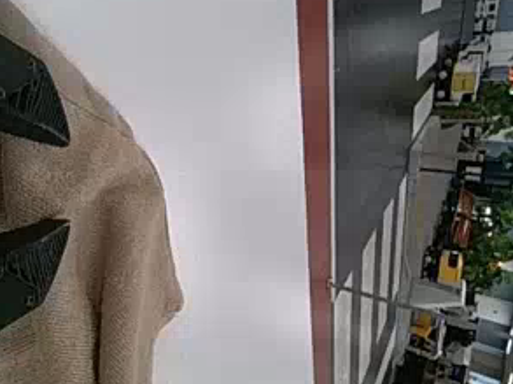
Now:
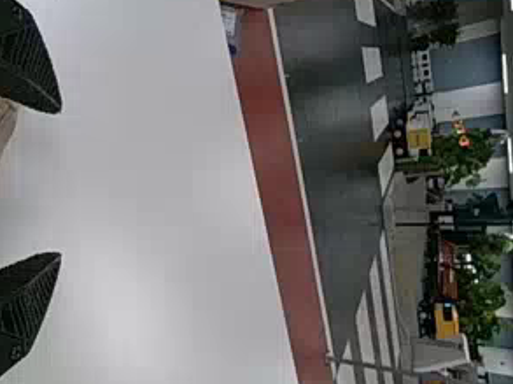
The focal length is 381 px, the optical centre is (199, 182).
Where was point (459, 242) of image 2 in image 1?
[482, 195]
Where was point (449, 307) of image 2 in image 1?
[455, 255]
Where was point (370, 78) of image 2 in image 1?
[426, 8]
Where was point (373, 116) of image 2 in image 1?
[421, 52]
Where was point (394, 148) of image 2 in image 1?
[436, 89]
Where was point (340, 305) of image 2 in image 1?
[349, 240]
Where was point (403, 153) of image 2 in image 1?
[444, 96]
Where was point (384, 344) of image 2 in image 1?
[385, 279]
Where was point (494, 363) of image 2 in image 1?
[487, 311]
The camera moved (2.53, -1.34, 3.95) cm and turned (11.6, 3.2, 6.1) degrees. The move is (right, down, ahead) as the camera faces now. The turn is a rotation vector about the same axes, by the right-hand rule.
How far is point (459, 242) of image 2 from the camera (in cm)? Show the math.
In image 1: (482, 195)
Lens distortion: small
Corrected for the turn = (482, 195) rotated by (-11.6, -3.2, -6.1) degrees = (459, 243)
Shift in y = 243 - 242 = 1 px, too small to triangulate
Depth by eye ≈ 1182.8 cm
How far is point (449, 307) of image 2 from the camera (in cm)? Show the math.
In image 1: (455, 255)
Lens distortion: small
Corrected for the turn = (455, 255) rotated by (-11.6, -3.2, -6.1) degrees = (448, 307)
Shift in x = 448 - 449 = -1 px, too small to triangulate
Depth by eye ≈ 775.5 cm
